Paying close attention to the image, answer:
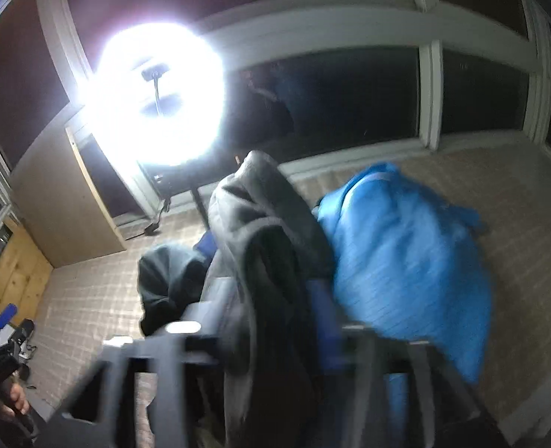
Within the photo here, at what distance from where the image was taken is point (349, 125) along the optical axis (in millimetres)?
524

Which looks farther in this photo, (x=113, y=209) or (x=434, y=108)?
(x=113, y=209)

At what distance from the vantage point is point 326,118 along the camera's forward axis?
1.687ft

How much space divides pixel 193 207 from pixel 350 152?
18.12 inches

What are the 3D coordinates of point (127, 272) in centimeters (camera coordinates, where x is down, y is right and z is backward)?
(13.0, -39.7, -51.9)

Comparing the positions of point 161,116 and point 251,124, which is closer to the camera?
point 161,116

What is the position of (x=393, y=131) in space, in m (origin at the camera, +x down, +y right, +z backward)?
(-0.250, 0.320, -0.528)

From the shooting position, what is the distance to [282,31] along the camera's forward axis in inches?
12.72

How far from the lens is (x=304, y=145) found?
22.39 inches

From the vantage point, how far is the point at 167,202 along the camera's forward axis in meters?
0.656

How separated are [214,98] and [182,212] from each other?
397 mm

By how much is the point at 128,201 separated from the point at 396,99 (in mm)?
842

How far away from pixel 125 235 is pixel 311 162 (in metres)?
0.624

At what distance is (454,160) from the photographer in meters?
0.480

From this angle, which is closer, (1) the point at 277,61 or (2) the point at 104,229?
(1) the point at 277,61

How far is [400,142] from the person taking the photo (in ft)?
1.790

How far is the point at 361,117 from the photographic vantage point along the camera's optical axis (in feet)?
1.665
